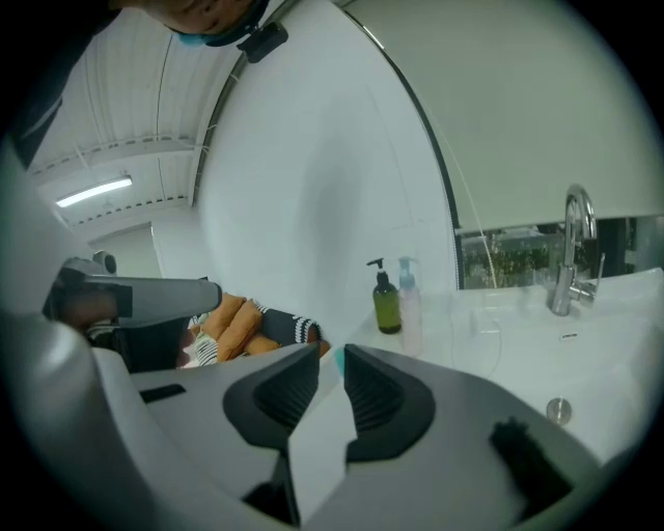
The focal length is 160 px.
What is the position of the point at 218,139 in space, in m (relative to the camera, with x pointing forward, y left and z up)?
(1.140, 1.237, 1.338)

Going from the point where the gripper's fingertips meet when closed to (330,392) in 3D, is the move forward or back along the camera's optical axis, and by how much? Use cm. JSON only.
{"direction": "forward", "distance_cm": 13.2}

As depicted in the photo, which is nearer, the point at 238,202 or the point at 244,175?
the point at 244,175

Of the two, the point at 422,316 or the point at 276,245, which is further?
the point at 276,245

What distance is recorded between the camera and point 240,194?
98.2 cm

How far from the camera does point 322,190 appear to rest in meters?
0.530

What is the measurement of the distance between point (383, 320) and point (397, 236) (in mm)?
229

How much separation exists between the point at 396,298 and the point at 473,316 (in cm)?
18.9

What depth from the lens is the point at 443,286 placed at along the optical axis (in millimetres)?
367

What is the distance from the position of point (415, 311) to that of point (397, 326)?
111mm

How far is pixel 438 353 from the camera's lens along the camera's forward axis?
250 mm

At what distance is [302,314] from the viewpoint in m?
0.836

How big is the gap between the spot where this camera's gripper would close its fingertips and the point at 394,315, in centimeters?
28.1

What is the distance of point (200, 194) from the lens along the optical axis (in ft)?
6.832

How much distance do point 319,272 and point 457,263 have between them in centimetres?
49.4

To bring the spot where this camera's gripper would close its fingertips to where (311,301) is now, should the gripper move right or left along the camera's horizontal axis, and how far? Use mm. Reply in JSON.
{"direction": "left", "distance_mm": 109}

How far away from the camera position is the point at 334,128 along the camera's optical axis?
1.394 ft

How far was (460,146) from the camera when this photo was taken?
347 millimetres

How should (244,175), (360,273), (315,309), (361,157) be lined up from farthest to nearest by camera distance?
(244,175) > (315,309) > (360,273) > (361,157)

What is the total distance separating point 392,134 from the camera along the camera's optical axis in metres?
0.334

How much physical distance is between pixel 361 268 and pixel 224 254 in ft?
5.949

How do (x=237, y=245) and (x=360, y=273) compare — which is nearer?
(x=360, y=273)

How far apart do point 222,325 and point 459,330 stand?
1726mm

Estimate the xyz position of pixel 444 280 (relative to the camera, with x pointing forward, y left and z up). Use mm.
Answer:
(362, -287, -38)

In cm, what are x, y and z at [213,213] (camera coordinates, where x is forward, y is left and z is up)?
(164.2, 156.6, 67.8)

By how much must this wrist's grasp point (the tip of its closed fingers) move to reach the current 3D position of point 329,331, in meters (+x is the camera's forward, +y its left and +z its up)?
(0.619, 0.023, -0.265)

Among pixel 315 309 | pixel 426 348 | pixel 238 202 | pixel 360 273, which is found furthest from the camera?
pixel 238 202
